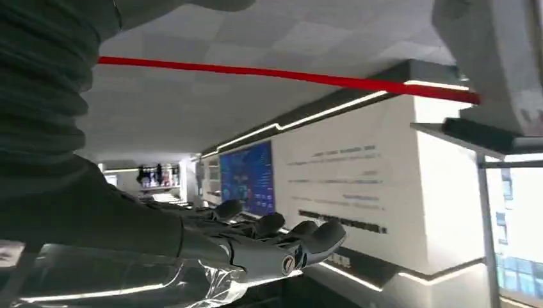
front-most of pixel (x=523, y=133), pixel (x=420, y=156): Pixel (x=523, y=133)
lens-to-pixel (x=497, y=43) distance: 87 centimetres
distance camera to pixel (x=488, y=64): 89 centimetres
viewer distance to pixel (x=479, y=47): 91 centimetres
